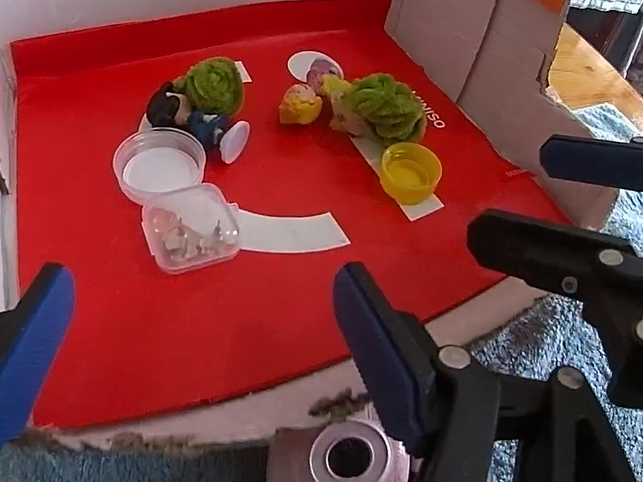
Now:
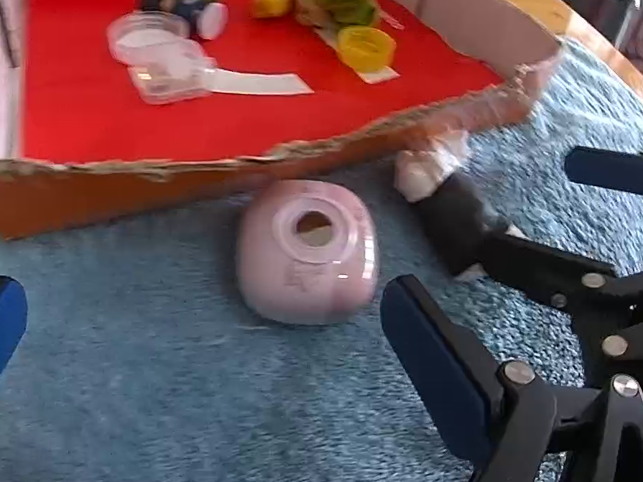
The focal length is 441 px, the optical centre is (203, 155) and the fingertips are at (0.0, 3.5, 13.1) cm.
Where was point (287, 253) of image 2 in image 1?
out of view
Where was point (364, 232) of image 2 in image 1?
[401, 457]
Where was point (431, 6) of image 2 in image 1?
[476, 94]
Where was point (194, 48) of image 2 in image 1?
[216, 191]
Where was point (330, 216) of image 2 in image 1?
[367, 441]
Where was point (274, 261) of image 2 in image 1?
out of view
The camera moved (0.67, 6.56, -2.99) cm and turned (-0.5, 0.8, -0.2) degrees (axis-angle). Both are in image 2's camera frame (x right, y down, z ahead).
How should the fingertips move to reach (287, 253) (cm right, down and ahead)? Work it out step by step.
In image 1: out of view, so can't triangulate
Depth ≈ 12.9 cm
Right of the camera = (x - centre x) × depth / focal length = (287 - 203) × 12.9 / 441 = 2.5 cm
Down from the camera = (y - centre y) × depth / focal length = (253 - 155) × 12.9 / 441 = 2.9 cm
From the fingertips = (right, down, depth) - fingertips = (2.5, 2.9, 12.9) - (0.0, 3.5, 13.1) = (2.5, -0.6, -0.2) cm
Between the fingers? maybe
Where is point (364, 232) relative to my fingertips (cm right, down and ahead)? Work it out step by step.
In image 1: (401, 457)
Lens distortion: too large to triangulate
Depth ≈ 13.1 cm
Right of the camera ≈ 5.1 cm
Down from the camera ≈ 2.4 cm
From the fingertips = (right, down, depth) - fingertips = (5.1, 2.4, 13.1) - (0.0, 3.5, 13.1) = (5.1, -1.1, 0.0) cm
Between the fingers? no
